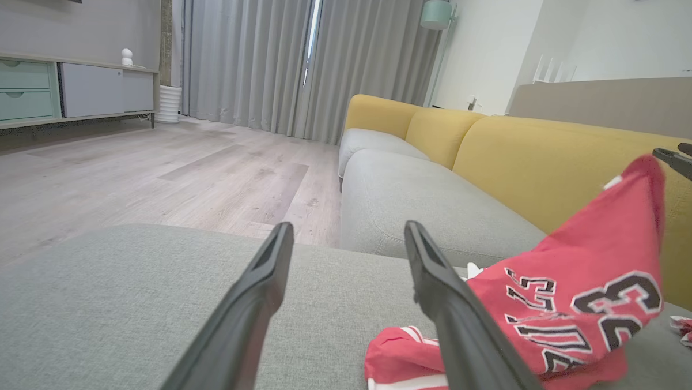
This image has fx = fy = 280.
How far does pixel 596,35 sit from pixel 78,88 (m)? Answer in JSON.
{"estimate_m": 2.98}

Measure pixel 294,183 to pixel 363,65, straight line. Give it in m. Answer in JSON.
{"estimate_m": 2.17}

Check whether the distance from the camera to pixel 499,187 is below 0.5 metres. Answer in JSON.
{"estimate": false}

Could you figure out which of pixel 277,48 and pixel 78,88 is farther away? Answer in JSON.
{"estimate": "pixel 277,48"}

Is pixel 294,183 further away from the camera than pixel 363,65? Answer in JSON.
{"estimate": false}

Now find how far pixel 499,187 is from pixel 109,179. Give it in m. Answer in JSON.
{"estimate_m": 1.80}

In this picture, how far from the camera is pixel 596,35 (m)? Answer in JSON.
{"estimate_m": 1.47}

